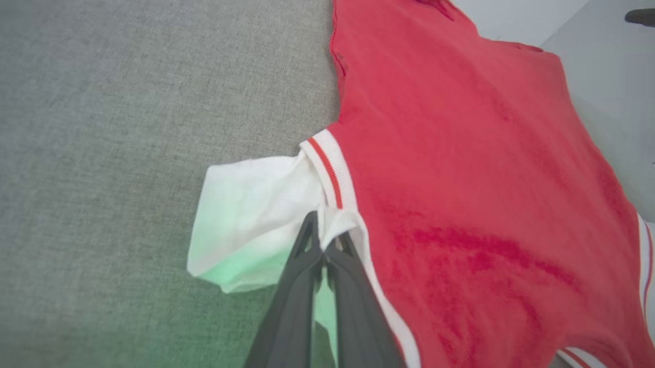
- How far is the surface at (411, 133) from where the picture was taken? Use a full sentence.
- The surface at (411, 133) sits 17.1 centimeters from the camera.
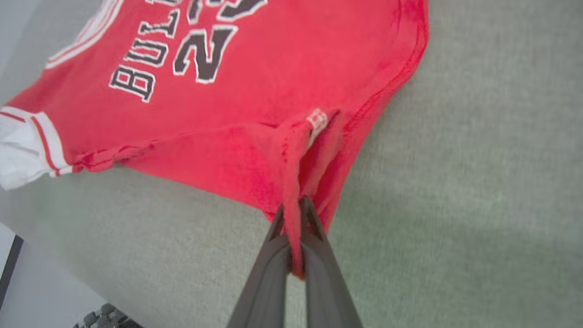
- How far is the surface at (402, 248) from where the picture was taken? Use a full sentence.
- The surface at (402, 248) sits 14.2 centimeters from the camera.
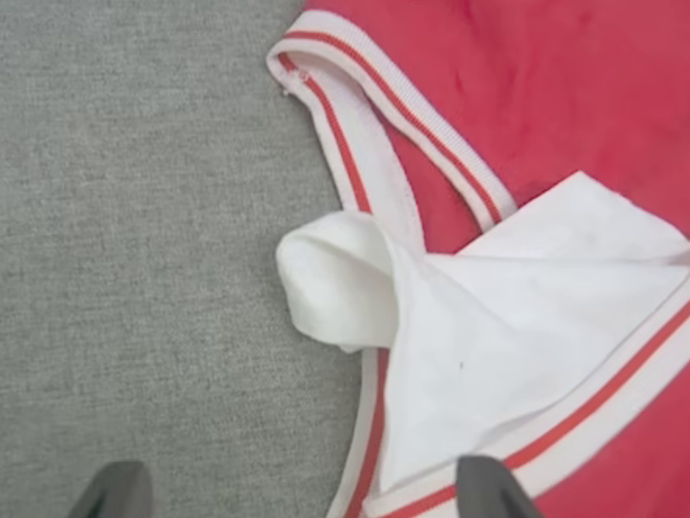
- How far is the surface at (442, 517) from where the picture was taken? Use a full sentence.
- The surface at (442, 517) sits 18.2 centimeters from the camera.
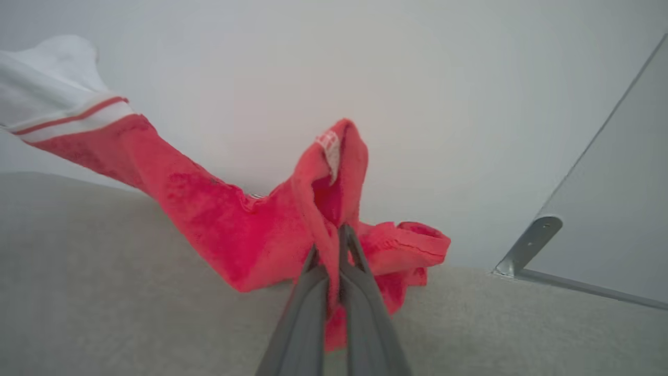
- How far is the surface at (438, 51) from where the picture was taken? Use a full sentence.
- The surface at (438, 51) sits 26.0 centimeters from the camera.
